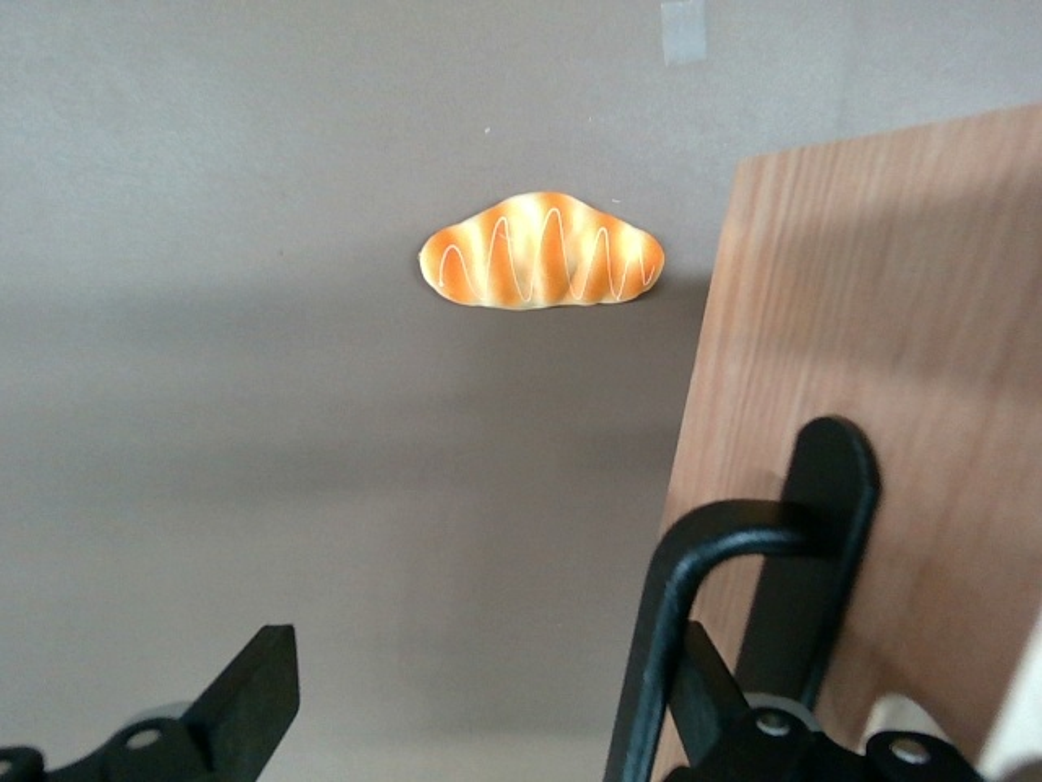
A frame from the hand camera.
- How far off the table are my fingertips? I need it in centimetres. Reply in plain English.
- I'd estimate 23.3 centimetres.
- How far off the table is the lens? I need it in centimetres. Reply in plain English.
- The camera is at 37.6 centimetres.
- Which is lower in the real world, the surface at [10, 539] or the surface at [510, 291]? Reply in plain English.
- The surface at [10, 539] is lower.
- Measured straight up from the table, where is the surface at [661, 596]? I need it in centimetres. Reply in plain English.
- Its height is 26.3 centimetres.
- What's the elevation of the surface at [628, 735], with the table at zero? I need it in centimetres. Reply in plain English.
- Its height is 26.2 centimetres.
